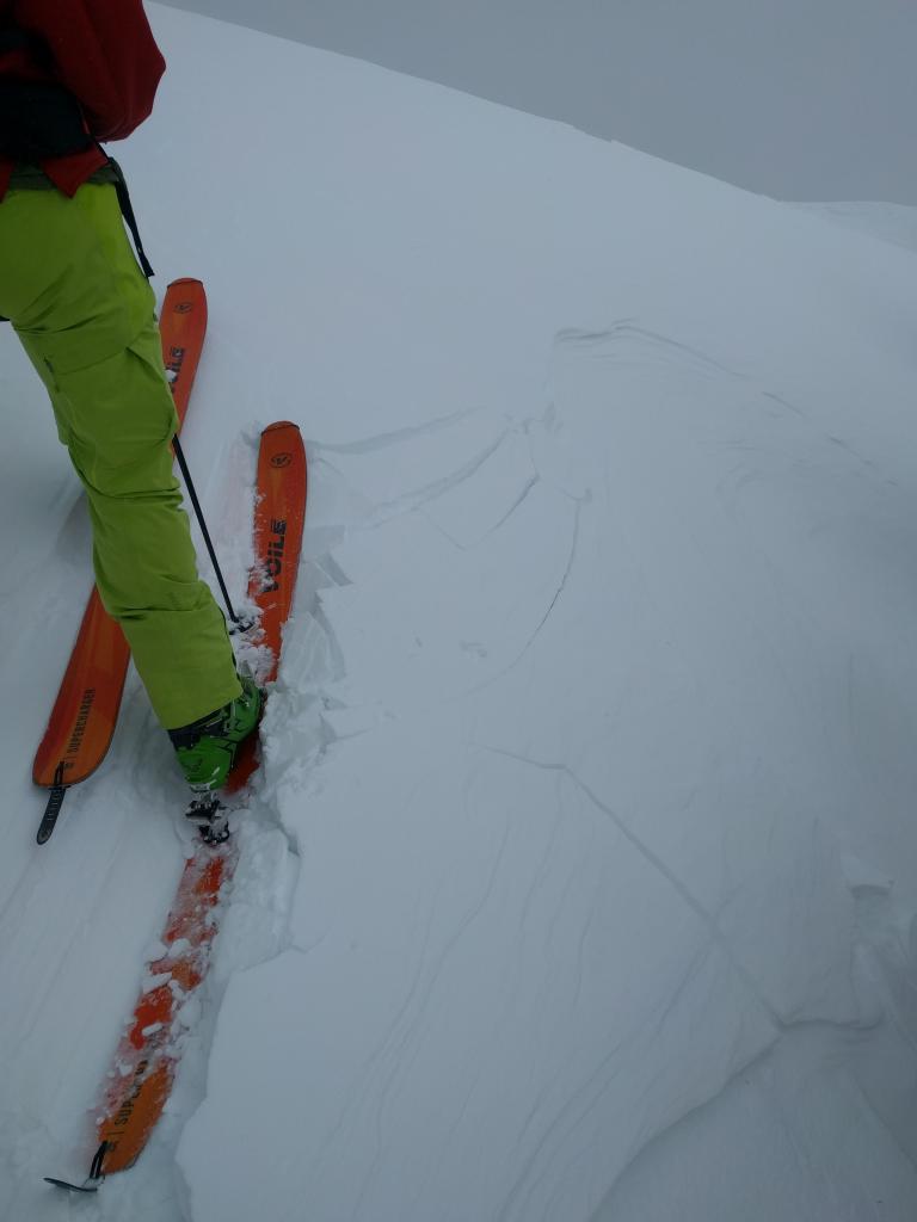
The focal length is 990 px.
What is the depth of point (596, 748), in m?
1.867
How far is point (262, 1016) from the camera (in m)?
1.450
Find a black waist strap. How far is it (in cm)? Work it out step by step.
Location: (130, 216)
Edges: (111, 158), (148, 278)
Size in the image = √((148 - 111)² + (278 - 158)²) = 126 px
True size ≈ 18.9 cm
Distance from the camera = focal length × true size / size in the image = 990 × 18.9 / 126 = 148.5 cm
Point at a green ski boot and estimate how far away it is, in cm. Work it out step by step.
Location: (216, 739)
Edges: (186, 779), (257, 685)
Size in the image = √((257 - 186)² + (779 - 685)²) = 118 px
True size ≈ 20.0 cm
Distance from the camera = focal length × true size / size in the image = 990 × 20.0 / 118 = 167.8 cm
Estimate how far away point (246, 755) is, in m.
1.771
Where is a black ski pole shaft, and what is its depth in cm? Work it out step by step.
Location: (204, 529)
Edges: (174, 437), (239, 627)
Size in the image = √((239 - 174)² + (627 - 437)²) = 201 px
True size ≈ 37.4 cm
Distance from the camera = focal length × true size / size in the image = 990 × 37.4 / 201 = 184.2 cm
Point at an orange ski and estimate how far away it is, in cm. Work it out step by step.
Location: (209, 862)
Edges: (93, 1185), (295, 427)
Size in the image = √((295 - 93)² + (1185 - 427)²) = 784 px
True size ≈ 124.1 cm
Distance from the camera = focal length × true size / size in the image = 990 × 124.1 / 784 = 156.7 cm
